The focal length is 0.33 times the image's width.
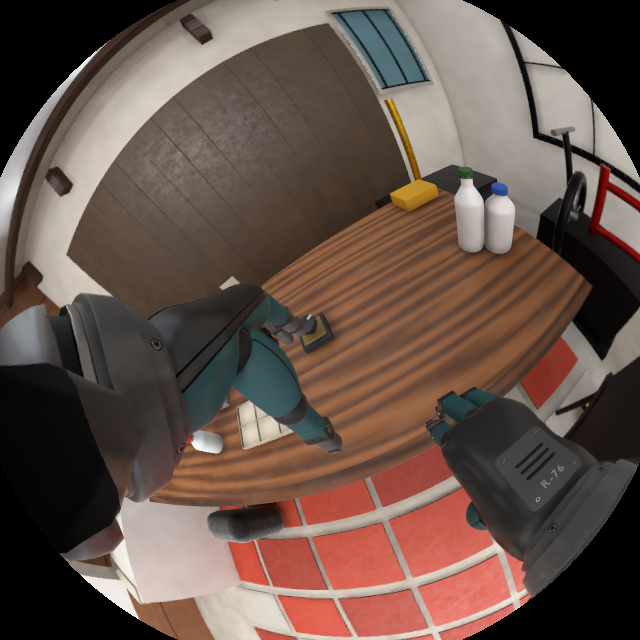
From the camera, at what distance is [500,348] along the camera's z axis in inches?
13.37

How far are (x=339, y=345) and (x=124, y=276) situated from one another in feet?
7.08

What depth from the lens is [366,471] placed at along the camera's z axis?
1.158 ft

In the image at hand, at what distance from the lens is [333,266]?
0.76 meters

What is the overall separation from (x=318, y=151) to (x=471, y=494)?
1.88 metres

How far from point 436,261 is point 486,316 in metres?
0.23

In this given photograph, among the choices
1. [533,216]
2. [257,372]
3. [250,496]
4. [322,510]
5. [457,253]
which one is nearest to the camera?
[257,372]

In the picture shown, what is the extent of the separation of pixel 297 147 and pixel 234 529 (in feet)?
8.22

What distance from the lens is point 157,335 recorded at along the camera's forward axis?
5.0cm

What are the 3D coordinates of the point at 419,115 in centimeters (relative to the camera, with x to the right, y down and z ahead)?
(97.8, -201.1, 120.3)

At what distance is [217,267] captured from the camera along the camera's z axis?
173.0cm

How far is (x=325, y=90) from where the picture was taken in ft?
2.98

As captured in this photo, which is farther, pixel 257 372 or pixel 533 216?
pixel 533 216

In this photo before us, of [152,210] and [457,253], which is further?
[152,210]

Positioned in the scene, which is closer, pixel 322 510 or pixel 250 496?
pixel 250 496

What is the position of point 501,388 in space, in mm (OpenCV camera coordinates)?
(368, 139, 301)

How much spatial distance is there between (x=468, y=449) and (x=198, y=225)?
191.0 cm

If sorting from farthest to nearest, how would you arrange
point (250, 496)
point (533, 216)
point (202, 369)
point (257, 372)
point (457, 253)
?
point (533, 216), point (457, 253), point (250, 496), point (257, 372), point (202, 369)

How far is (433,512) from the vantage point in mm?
642

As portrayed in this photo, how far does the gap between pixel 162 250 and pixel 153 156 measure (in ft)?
2.72

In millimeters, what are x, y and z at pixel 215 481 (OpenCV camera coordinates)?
(-342, 528, 488)

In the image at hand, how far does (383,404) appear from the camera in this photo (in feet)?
1.38

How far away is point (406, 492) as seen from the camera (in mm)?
781
